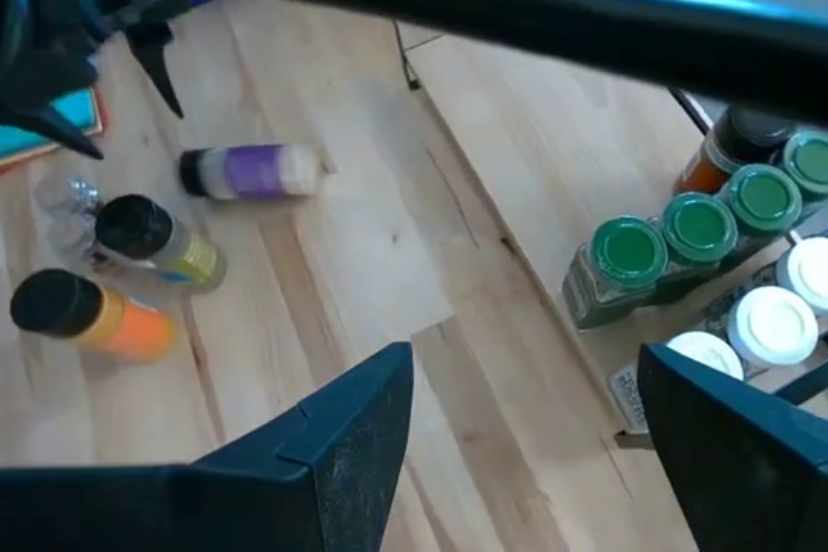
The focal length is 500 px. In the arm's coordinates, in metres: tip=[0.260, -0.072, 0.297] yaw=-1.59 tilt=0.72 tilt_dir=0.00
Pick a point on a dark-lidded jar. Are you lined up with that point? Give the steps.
Dark-lidded jar: pixel (620, 261)
Where the gripper would land if it went straight down: (499, 437)
Gap right in the image ≈ 0.067 m
Gap up in the image ≈ 0.089 m
Image right, in the arm's axes = (cos(yaw), sin(yaw)) = (cos(-1.59), sin(-1.59)) = (-0.019, -1.000)
Image up, in the arm's axes = (-sin(yaw), cos(yaw)) = (1.000, -0.019)
Move = gap right × image right + gap up × image up = 0.067 × (-0.019, -1.000) + 0.089 × (1.000, -0.019) = (0.088, -0.069) m
New position = tip + move = (0.260, -0.072) + (0.088, -0.069) = (0.348, -0.141) m
Length of the move = √(0.088² + (-0.069)²) = 0.112 m
Lined up (within 0.02 m)? 0.112 ≥ 0.02, so no
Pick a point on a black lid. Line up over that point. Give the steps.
Black lid: pixel (54, 307)
Where the gripper would land if it went straight down: (499, 437)
Gap right in the image ≈ -0.293 m
Gap up in the image ≈ 0.072 m
Image right, in the arm's axes = (cos(yaw), sin(yaw)) = (cos(-1.59), sin(-1.59)) = (-0.019, -1.000)
Image up, in the arm's axes = (-sin(yaw), cos(yaw)) = (1.000, -0.019)
Move = gap right × image right + gap up × image up = -0.293 × (-0.019, -1.000) + 0.072 × (1.000, -0.019) = (0.078, 0.292) m
New position = tip + move = (0.260, -0.072) + (0.078, 0.292) = (0.338, 0.220) m
Length of the move = √(0.078² + 0.292²) = 0.302 m
Lined up before moving (within 0.02 m)? 0.302 ≥ 0.02, so no
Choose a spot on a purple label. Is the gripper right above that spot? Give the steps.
Purple label: pixel (252, 170)
Where the gripper would land if it went straight down: (499, 437)
Gap right in the image ≈ -0.220 m
Gap up in the image ≈ 0.222 m
Image right, in the arm's axes = (cos(yaw), sin(yaw)) = (cos(-1.59), sin(-1.59)) = (-0.019, -1.000)
Image up, in the arm's axes = (-sin(yaw), cos(yaw)) = (1.000, -0.019)
Move = gap right × image right + gap up × image up = -0.220 × (-0.019, -1.000) + 0.222 × (1.000, -0.019) = (0.226, 0.216) m
New position = tip + move = (0.260, -0.072) + (0.226, 0.216) = (0.486, 0.144) m
Length of the move = √(0.226² + 0.216²) = 0.313 m
Lined up (within 0.02 m)? 0.313 ≥ 0.02, so no
